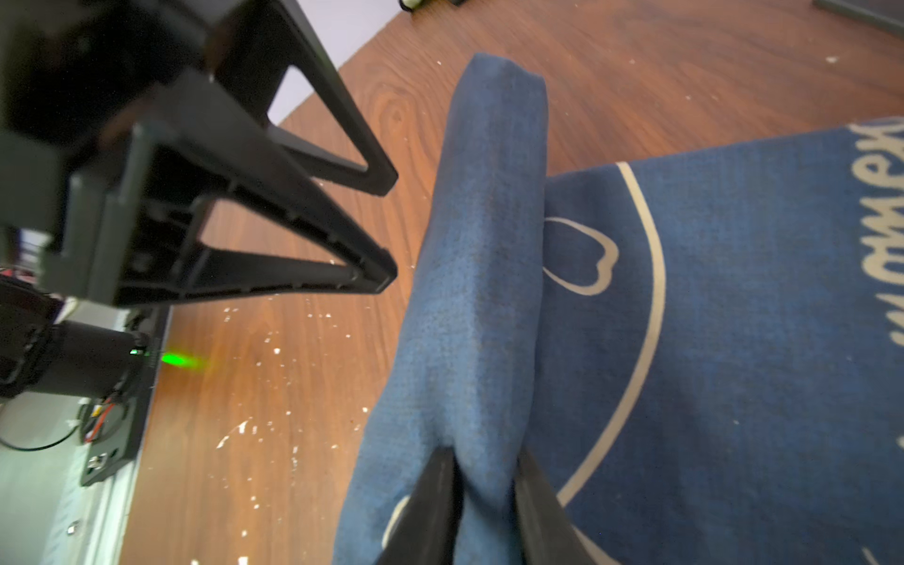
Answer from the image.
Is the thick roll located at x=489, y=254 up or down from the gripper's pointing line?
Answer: up
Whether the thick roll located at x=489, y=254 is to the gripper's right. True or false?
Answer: true
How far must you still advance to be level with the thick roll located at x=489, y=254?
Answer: 1.5 in
